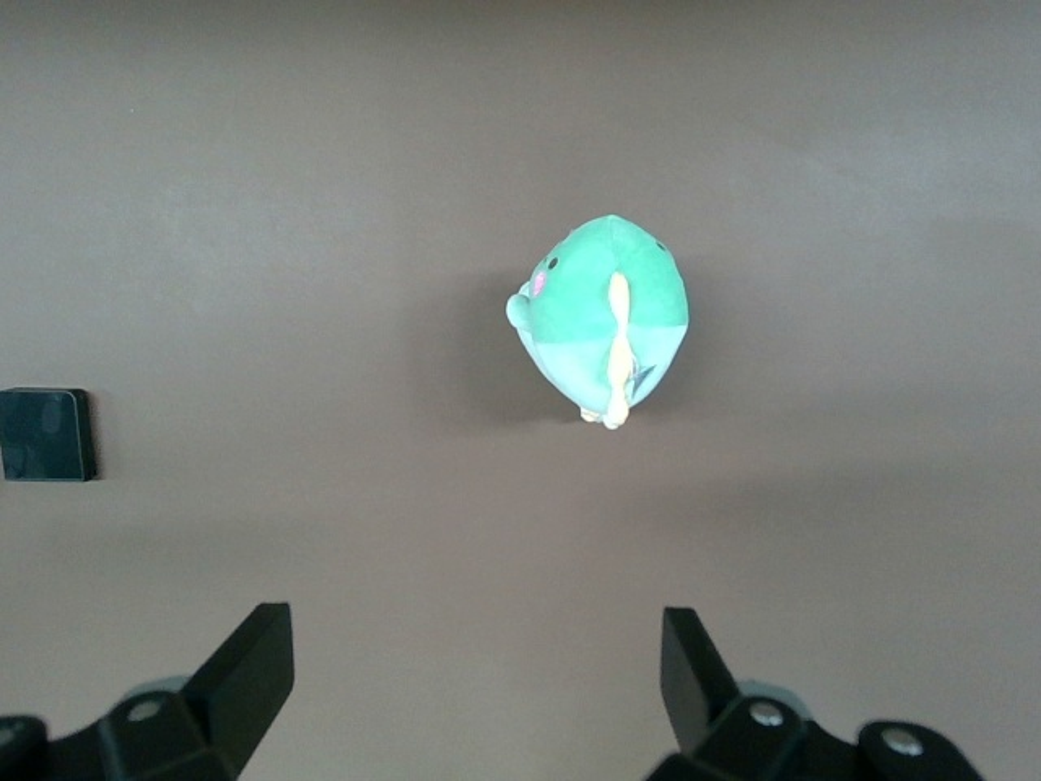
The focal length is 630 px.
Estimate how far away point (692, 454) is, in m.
0.563
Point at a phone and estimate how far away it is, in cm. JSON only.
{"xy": [43, 433], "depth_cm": 55.5}
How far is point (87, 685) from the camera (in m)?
0.604
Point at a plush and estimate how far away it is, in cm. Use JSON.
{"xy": [607, 319], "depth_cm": 37.5}
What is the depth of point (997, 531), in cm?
56.7
